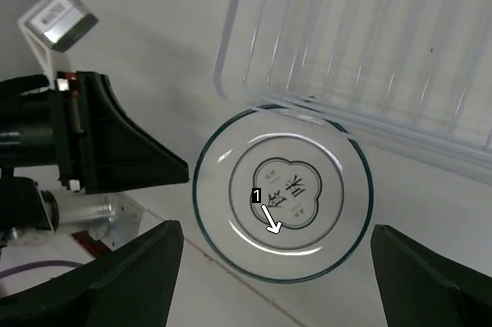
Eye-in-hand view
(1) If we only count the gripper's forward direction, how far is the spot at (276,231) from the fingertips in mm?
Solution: About 153 mm, forward only.
